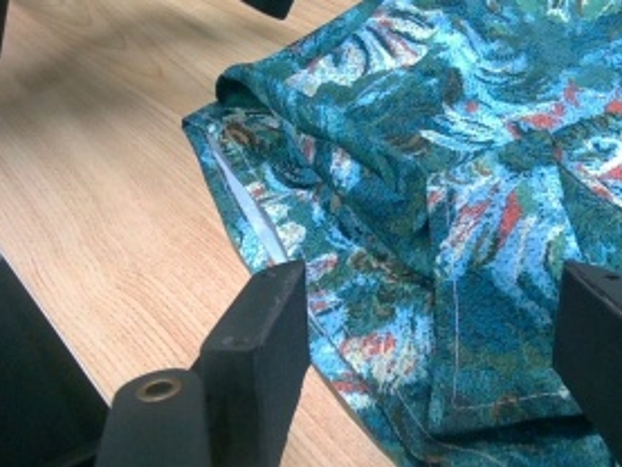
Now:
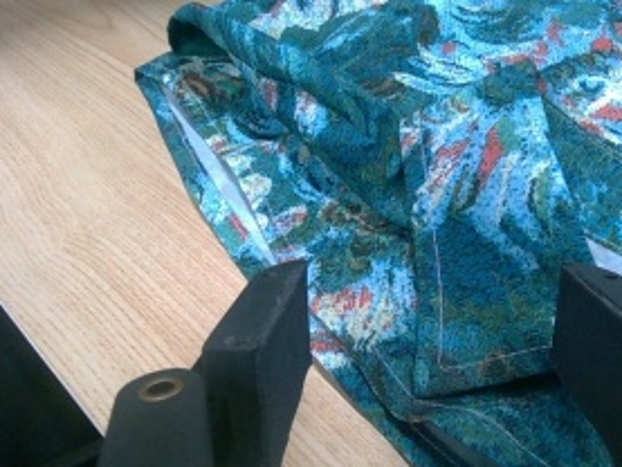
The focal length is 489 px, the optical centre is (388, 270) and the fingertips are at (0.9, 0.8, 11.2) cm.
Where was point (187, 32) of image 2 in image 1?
[232, 87]
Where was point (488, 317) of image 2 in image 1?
[502, 364]
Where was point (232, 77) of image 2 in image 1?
[271, 128]
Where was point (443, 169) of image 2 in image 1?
[465, 226]
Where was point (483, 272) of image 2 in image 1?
[500, 323]
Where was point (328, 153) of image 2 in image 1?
[361, 206]
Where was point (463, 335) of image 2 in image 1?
[477, 379]
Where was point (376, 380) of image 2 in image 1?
[397, 421]
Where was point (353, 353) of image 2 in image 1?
[377, 395]
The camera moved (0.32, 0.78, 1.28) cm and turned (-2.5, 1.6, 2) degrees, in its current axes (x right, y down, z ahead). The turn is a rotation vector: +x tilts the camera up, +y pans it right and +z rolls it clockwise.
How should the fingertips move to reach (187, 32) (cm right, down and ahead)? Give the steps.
In image 1: (232, 87)
Lens distortion: small
Without the rotation = (232, 87) rotated by (2.5, -1.6, -2) degrees = (207, 66)
Parallax in y = 66 − 32 = 34 px
Pixels from centre = 66 − 270 = -204 px
Depth = (focal length × move down − pixels from centre × move ahead) ÷ parallax = (489 × 0.78 − (-204) × 1.28) ÷ 34 = (381.42 − (-261.12)) ÷ 34 = 642.54 ÷ 34 = 18.9 cm
Right of the camera = (x − centre x) × depth ÷ focal length = (187 − 388) × 18.9 ÷ 489 = -7.8 cm
Down from the camera = (y − centre y) × depth ÷ focal length = (32 − 270) × 18.9 ÷ 489 = -9.2 cm
Offset = (right, down, depth) − fingertips = (-7.8, -9.2, 18.9) − (0.9, 0.8, 11.2) = (-8.7, -10.0, 7.7) cm
Is that point where the fingertips would close? no
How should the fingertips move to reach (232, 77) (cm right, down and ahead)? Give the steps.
In image 1: (271, 128)
Lens distortion: small
Without the rotation = (271, 128) rotated by (2.5, -1.6, -2) degrees = (249, 108)
Parallax in y = 108 − 77 = 31 px
Pixels from centre = 108 − 270 = -162 px
Depth = (focal length × move down − pixels from centre × move ahead) ÷ parallax = (489 × 0.78 − (-162) × 1.28) ÷ 31 = (381.42 − (-207.36)) ÷ 31 = 588.78 ÷ 31 = 19.0 cm
Right of the camera = (x − centre x) × depth ÷ focal length = (232 − 388) × 19.0 ÷ 489 = -6.1 cm
Down from the camera = (y − centre y) × depth ÷ focal length = (77 − 270) × 19.0 ÷ 489 = -7.5 cm
Offset = (right, down, depth) − fingertips = (-6.1, -7.5, 19.0) − (0.9, 0.8, 11.2) = (-7.0, -8.3, 7.8) cm
Is that point where the fingertips would close? no
